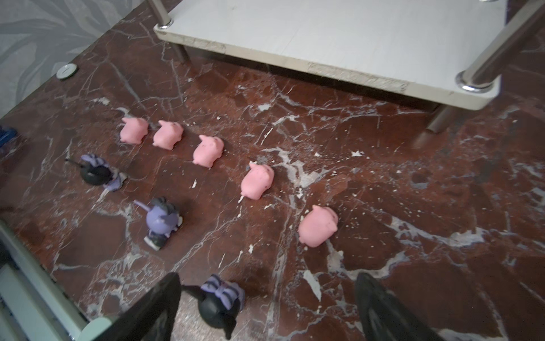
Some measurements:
Input: What 3D move, in the hand's own frame, puts the fingertips on the lilac bow at pixel (228,291), in centimetres?
Output: 3.2 cm left, 6.5 cm down, 3.8 cm forward.
Input: What is the projected distance from the fingertips to the half-cropped black figurine at pixel (97,172) along the approach direction, in centimetres?
Output: 16.3 cm.
Input: How far sideways must you move the gripper to be aligned with the purple figurine at pixel (163,218), in centimetres?
Output: 11.6 cm left.
Input: Quick one: is the half-cropped black figurine at pixel (97,172) leftward of the tool tip?
Output: Yes.
